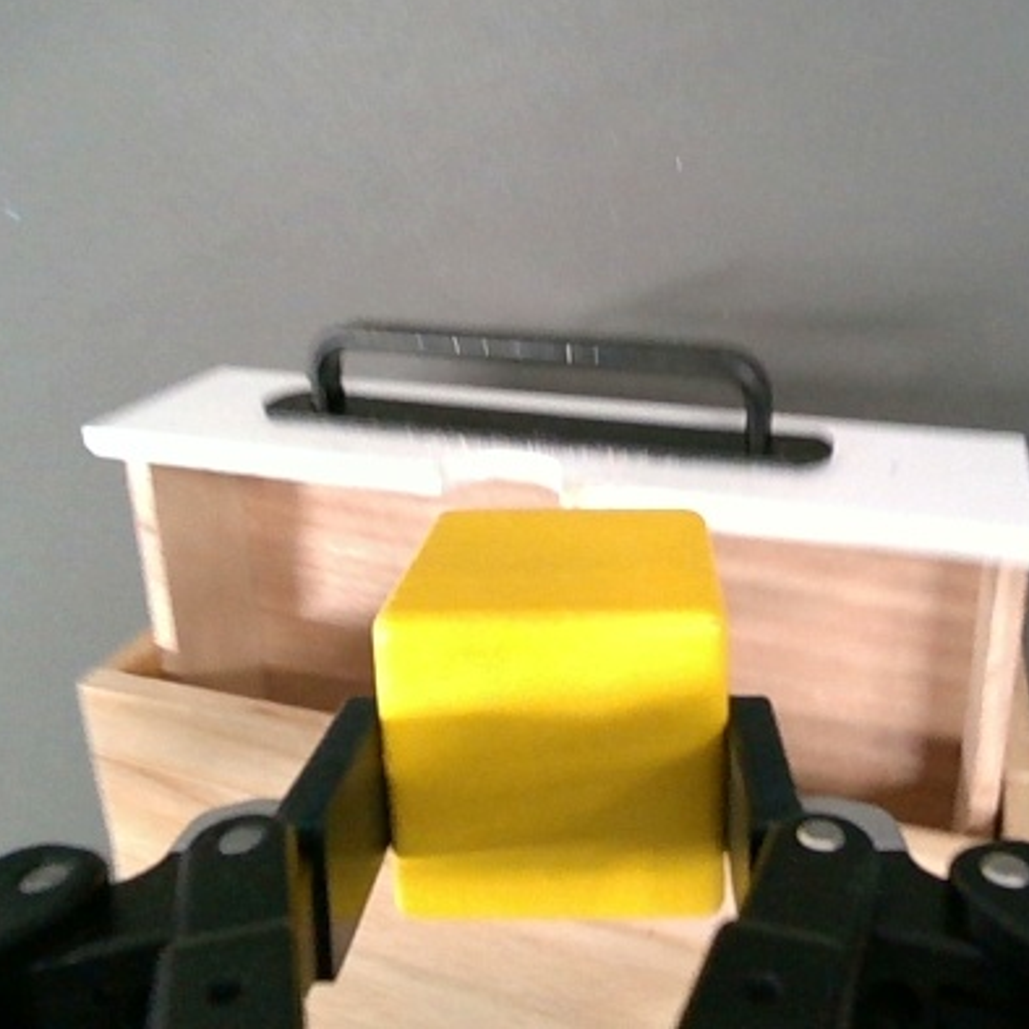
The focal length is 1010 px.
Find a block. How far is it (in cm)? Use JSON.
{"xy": [552, 709], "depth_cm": 14.3}
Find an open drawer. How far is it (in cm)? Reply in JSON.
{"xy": [857, 651], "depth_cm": 36.6}
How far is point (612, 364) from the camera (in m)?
0.323
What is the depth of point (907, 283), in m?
0.437
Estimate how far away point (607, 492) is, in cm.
30.2
